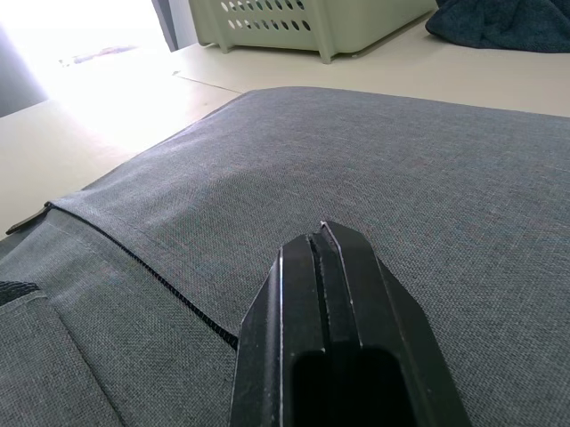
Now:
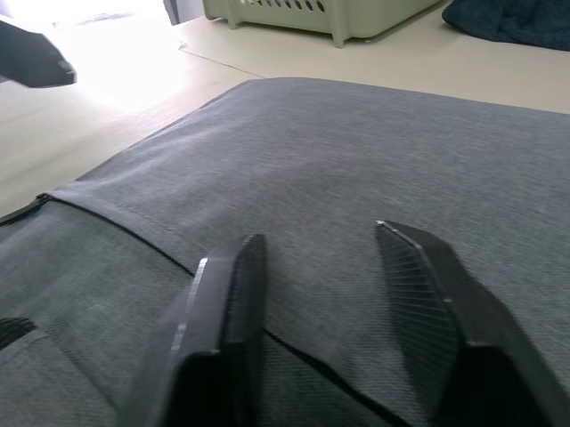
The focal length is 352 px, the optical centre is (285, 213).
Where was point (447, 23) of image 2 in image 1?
[431, 34]
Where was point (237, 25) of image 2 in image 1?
[228, 49]
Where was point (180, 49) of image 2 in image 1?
[174, 74]
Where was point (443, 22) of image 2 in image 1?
[427, 34]
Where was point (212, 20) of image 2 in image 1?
[205, 46]
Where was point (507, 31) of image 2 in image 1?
[489, 38]
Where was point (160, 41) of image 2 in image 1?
[156, 68]
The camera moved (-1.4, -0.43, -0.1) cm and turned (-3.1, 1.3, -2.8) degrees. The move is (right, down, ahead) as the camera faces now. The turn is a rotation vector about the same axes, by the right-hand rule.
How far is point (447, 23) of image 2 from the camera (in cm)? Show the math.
Match in image 1: (431, 34)
Lens distortion: small
With the camera's turn undone = (431, 34) rotated by (3.1, -1.3, 2.8) degrees = (435, 19)
Disparity in x = 435 − 447 = -12 px
Pixels from centre = 435 − 285 = 150 px
Depth = (focal length × move right − pixels from centre × move ahead) ÷ disparity = (352 × (-1.4) − 150 × (-0.1)) ÷ (-12) = (-492.8 − (-15)) ÷ (-12) = -477.8 ÷ (-12) = 39.8 cm
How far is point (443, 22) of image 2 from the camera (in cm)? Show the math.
Match in image 1: (427, 34)
Lens distortion: small
With the camera's turn undone = (427, 34) rotated by (3.1, -1.3, 2.8) degrees = (431, 18)
Disparity in x = 431 − 443 = -12 px
Pixels from centre = 431 − 285 = 146 px
Depth = (focal length × move right − pixels from centre × move ahead) ÷ disparity = (352 × (-1.4) − 146 × (-0.1)) ÷ (-12) = (-492.8 − (-14.6)) ÷ (-12) = -478.2 ÷ (-12) = 39.9 cm
